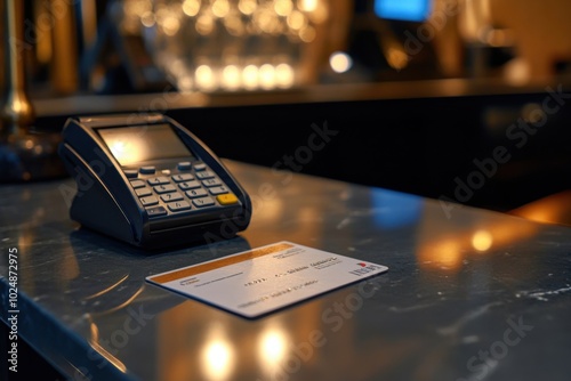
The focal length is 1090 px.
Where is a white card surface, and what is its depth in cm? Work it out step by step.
Location: (265, 277)
Edge pixels: (146, 280), (386, 268)
Apparent size = √((386 − 146)² + (280 − 268)²) = 240 px
True size ≈ 9.7 cm
Distance from the camera = focal length × true size ÷ apparent size = 1090 × 9.7 ÷ 240 = 44.1 cm
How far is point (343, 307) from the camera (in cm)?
41.0
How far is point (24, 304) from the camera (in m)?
0.42
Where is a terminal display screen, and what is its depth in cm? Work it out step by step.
Location: (143, 144)
Edge pixels: (103, 139), (187, 148)
Apparent size = √((187 − 103)² + (148 − 139)²) = 84 px
True size ≈ 4.1 cm
Distance from the camera = focal length × true size ÷ apparent size = 1090 × 4.1 ÷ 84 = 53.2 cm
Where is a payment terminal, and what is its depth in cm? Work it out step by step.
Location: (151, 183)
Edge pixels: (59, 146), (249, 221)
Apparent size = √((249 − 59)² + (221 − 146)²) = 204 px
True size ≈ 9.4 cm
Distance from the camera = focal length × true size ÷ apparent size = 1090 × 9.4 ÷ 204 = 50.2 cm
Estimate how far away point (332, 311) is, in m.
0.41
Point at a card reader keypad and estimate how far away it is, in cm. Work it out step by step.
Location: (181, 189)
Edge pixels: (133, 187), (236, 197)
Apparent size = √((236 − 133)² + (197 − 187)²) = 103 px
True size ≈ 4.8 cm
Distance from the camera = focal length × true size ÷ apparent size = 1090 × 4.8 ÷ 103 = 50.8 cm
